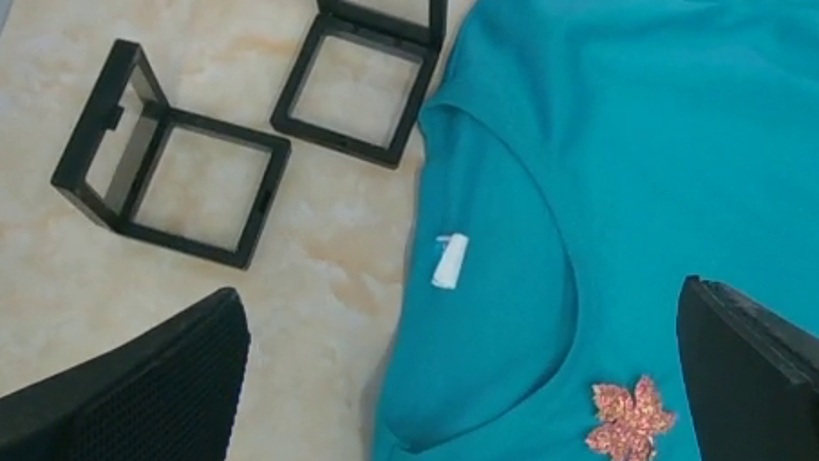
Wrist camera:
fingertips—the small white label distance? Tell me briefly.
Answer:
The gap is 237 mm.
